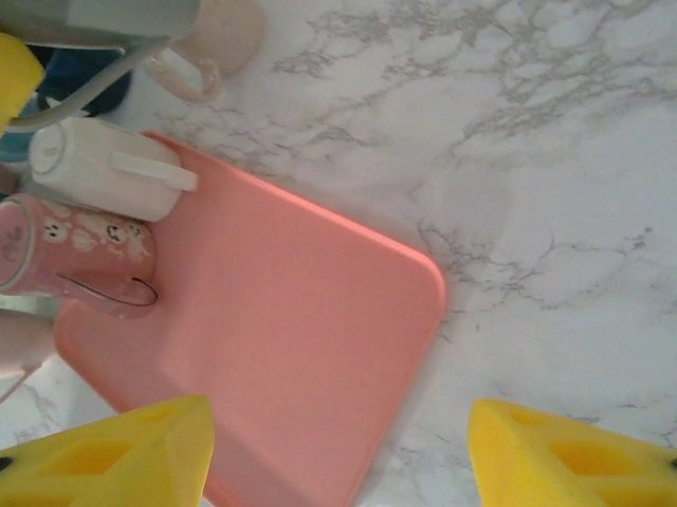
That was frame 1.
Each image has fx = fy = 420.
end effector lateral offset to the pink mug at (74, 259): 8.9 inches to the left.
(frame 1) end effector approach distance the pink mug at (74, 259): 9.6 inches.
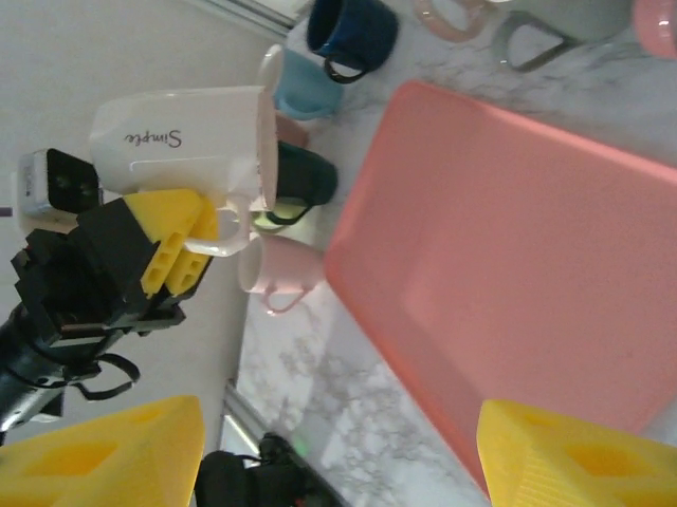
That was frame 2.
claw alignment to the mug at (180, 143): 3.8 inches to the left / 1.2 inches up.
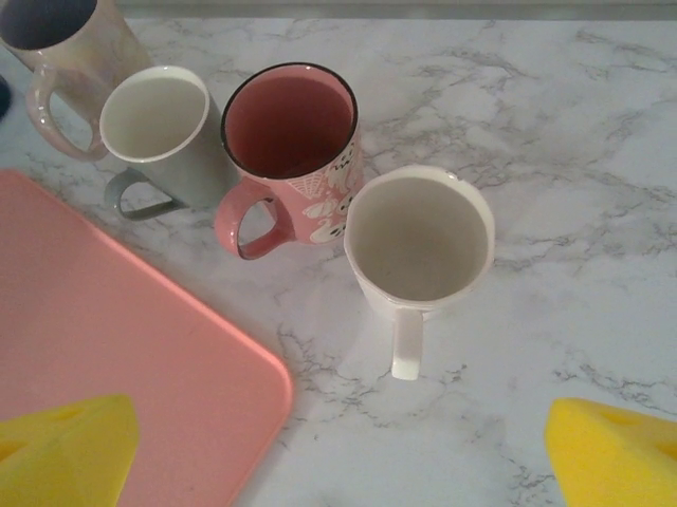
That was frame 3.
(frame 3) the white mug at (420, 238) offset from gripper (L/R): 2.3 inches to the right.
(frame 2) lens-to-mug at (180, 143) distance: 9.8 inches.
